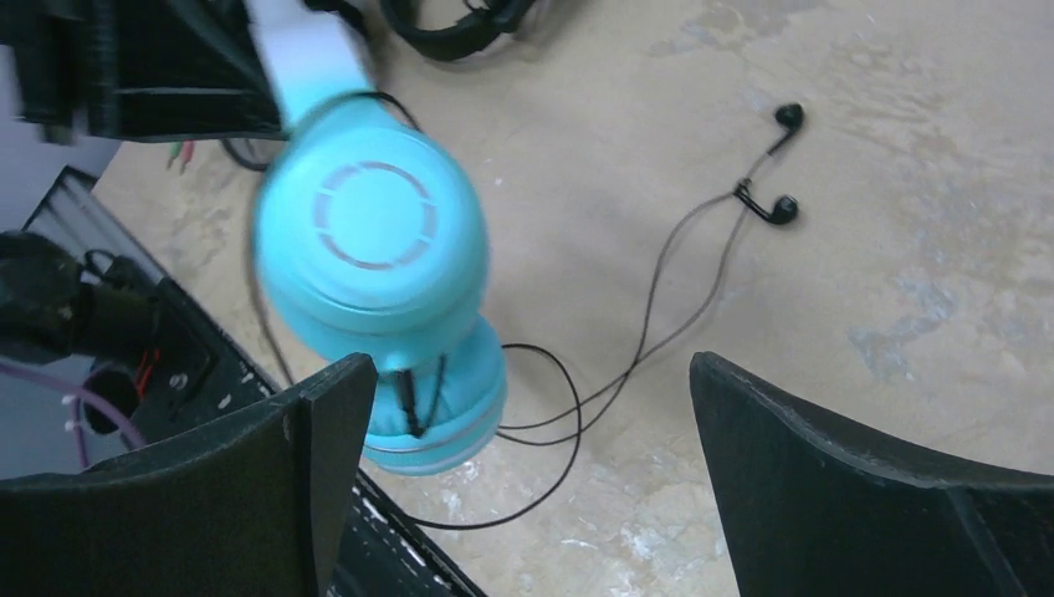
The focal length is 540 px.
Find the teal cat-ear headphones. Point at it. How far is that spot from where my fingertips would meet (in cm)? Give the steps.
Where the fingertips would meet: pixel (531, 362), depth: about 15.0 cm
Teal cat-ear headphones: pixel (371, 248), depth: about 15.6 cm
Forward = object depth - fingertip depth = 15.6 - 15.0 = 0.6 cm
Right of the fingertips: about -4.7 cm
Down from the fingertips: about -3.2 cm
Distance = sqrt(forward^2 + right^2 + down^2) = sqrt(0.6^2 + (-4.7)^2 + (-3.2)^2) = 5.7 cm
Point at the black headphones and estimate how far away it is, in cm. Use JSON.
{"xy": [448, 44], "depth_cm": 42.2}
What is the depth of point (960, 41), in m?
0.309
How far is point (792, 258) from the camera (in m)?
0.315
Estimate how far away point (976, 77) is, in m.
0.301
